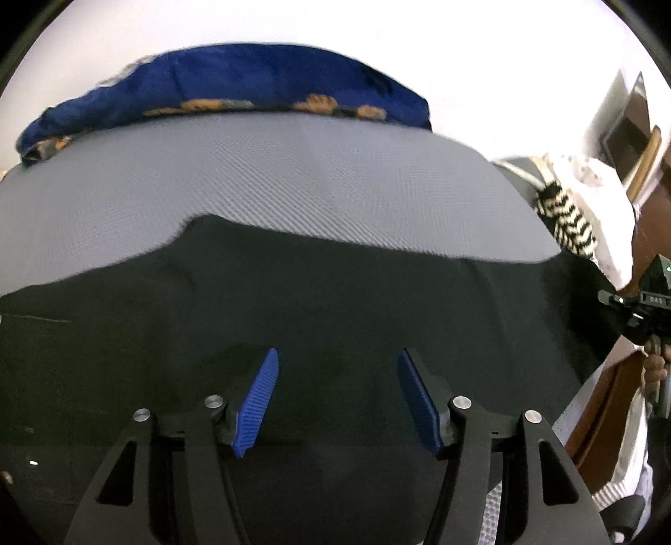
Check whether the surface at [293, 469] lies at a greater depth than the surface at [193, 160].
no
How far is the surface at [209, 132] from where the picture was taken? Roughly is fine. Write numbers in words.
twenty-six centimetres
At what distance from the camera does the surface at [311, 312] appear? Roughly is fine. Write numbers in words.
sixteen centimetres
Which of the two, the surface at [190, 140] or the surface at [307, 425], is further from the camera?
the surface at [190, 140]
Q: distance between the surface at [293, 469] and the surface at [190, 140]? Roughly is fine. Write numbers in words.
thirty-four centimetres
